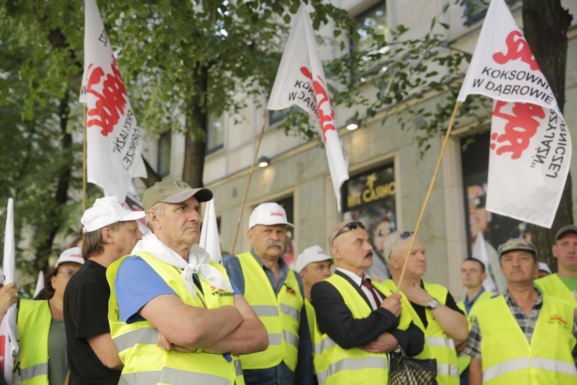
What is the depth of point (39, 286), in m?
6.180
